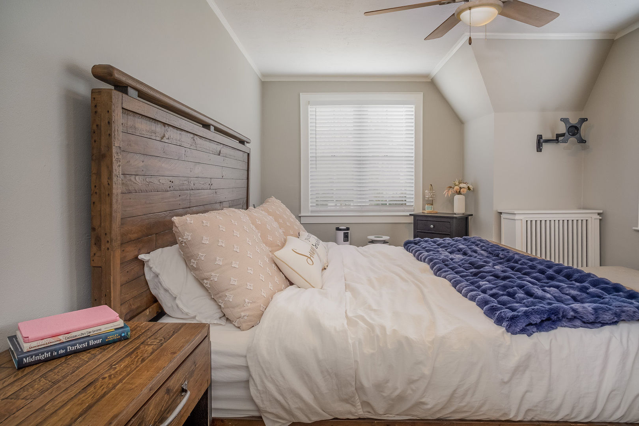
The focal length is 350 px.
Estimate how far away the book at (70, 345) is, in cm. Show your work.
Opposite edges: (9, 349), (130, 337)
Real size: about 32.4 cm
Size in pixels = sqrt((130 - 9)^2 + (349 - 337)^2) = 122 px
Distance from the camera = focal length * real size / size in pixels = 350 * 32.4 / 122 = 93.0 cm
